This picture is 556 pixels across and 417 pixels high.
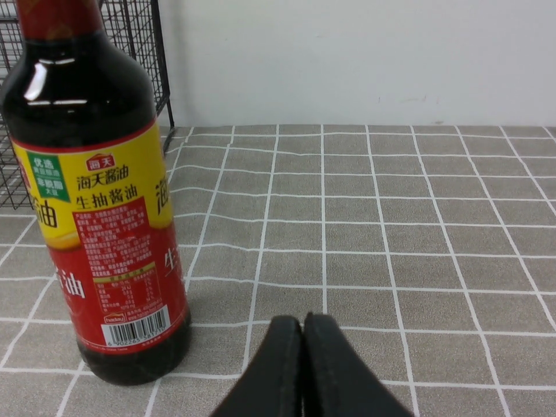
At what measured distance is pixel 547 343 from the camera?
325mm

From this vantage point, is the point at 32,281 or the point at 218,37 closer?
the point at 32,281

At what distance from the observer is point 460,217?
43.8 centimetres

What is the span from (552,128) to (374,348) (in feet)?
1.267

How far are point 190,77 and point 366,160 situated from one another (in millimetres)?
208

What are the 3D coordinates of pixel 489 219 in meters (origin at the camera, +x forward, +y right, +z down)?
(0.436, 0.176, 0.009)

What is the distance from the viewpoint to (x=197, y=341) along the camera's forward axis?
1.081 ft

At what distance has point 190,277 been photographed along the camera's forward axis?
0.380 metres

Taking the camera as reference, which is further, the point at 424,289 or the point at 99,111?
the point at 424,289

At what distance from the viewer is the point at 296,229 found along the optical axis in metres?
0.427

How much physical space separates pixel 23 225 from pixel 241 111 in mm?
256

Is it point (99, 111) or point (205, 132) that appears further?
point (205, 132)

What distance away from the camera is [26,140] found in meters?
0.218

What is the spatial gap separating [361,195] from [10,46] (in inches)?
15.69

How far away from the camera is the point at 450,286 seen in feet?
1.210

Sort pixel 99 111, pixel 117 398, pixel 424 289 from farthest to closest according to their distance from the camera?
pixel 424 289 → pixel 117 398 → pixel 99 111

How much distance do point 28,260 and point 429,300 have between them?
29.5 centimetres

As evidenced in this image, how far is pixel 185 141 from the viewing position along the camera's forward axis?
0.559 metres

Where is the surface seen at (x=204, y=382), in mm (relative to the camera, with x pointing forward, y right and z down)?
(304, -42, 101)

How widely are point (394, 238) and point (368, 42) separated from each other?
0.748 ft

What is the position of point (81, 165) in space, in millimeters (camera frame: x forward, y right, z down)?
(221, -82, -18)

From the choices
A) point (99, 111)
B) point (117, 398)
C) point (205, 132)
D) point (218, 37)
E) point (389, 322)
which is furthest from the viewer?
point (205, 132)

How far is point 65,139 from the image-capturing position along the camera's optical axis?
21.5cm
